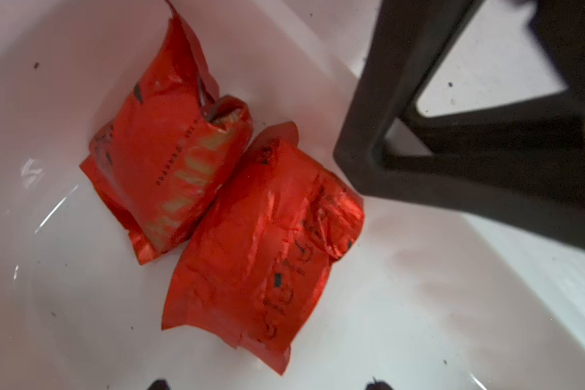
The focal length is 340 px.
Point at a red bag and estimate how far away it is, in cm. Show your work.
Pixel: (282, 221)
Endpoints: (207, 214), (326, 280)
Apparent size = √((326 - 207)² + (280 - 214)²) = 136 px
Real size ≈ 4.5 cm
Distance from the camera = focal length · real size / apparent size = 340 · 4.5 / 136 = 11.2 cm
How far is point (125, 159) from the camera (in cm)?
11.9
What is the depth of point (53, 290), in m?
0.154
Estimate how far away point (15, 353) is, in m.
0.154
